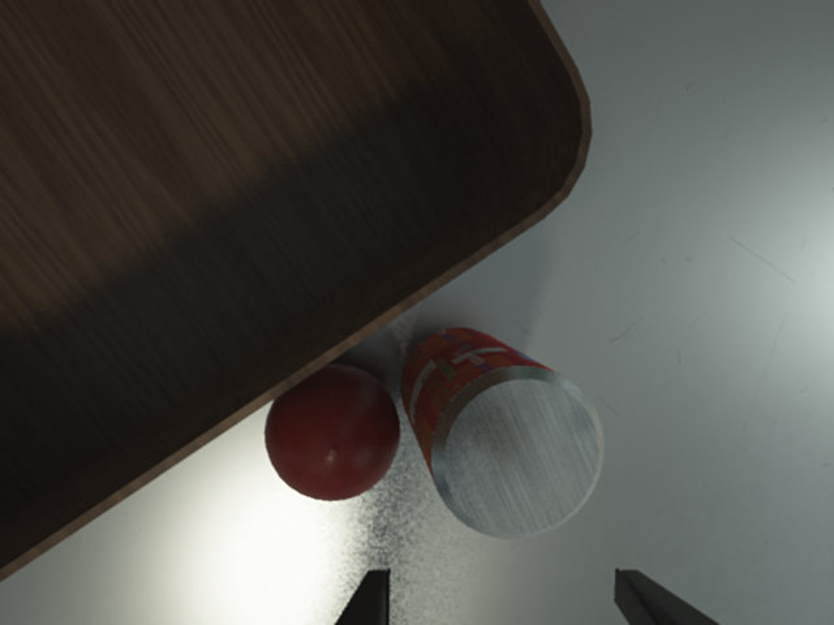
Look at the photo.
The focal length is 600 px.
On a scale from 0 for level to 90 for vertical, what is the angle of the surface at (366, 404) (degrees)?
49 degrees
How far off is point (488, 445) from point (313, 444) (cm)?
8.7 centimeters
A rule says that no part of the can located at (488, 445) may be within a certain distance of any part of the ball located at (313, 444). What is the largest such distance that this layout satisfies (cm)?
0.4 centimeters
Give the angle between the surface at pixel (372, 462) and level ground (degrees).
36 degrees
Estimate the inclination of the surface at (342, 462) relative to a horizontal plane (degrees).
11 degrees
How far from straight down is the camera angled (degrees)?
9 degrees
